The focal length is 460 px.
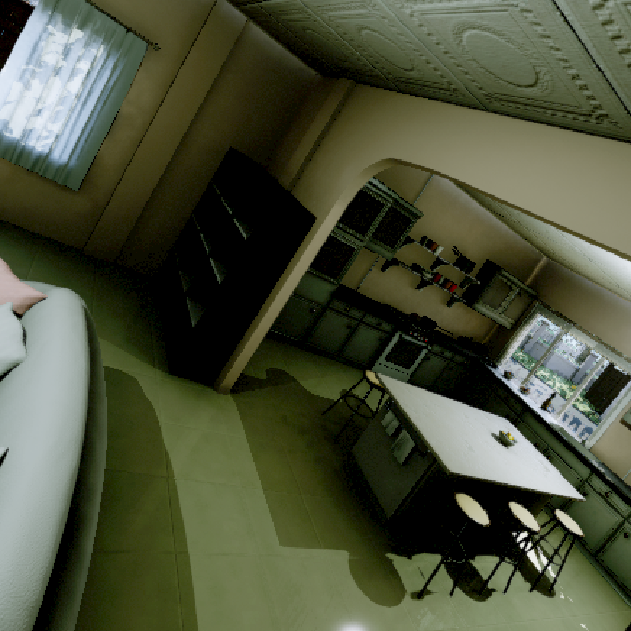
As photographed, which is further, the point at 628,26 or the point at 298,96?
the point at 298,96

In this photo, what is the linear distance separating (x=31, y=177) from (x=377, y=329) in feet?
13.5

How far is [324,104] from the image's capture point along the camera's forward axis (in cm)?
419

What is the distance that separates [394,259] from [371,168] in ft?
9.55

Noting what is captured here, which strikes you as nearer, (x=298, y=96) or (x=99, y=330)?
(x=99, y=330)

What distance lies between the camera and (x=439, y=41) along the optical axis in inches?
78.1

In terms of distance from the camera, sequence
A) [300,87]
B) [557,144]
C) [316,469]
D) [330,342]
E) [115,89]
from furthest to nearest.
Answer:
[330,342] → [300,87] → [115,89] → [316,469] → [557,144]

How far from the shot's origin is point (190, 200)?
5030 mm

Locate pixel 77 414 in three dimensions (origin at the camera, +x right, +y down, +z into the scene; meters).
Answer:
(-0.80, 0.33, 1.70)

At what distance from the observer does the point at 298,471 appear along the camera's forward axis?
371 centimetres

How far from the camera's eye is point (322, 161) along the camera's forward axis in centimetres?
395

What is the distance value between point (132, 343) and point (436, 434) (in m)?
2.55

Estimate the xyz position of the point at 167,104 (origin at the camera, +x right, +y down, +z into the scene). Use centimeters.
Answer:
(-140, -202, 445)

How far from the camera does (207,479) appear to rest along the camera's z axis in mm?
3119

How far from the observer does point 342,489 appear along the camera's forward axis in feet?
12.5

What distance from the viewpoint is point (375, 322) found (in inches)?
239

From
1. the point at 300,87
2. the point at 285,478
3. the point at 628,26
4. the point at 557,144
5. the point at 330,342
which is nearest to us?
the point at 628,26

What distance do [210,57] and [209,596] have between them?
431 centimetres

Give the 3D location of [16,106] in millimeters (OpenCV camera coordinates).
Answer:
(-2532, -1807, 4125)

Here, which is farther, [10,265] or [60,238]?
[60,238]

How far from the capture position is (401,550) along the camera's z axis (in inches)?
140

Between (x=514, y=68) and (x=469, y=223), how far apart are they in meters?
4.92

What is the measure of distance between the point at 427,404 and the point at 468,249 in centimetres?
339
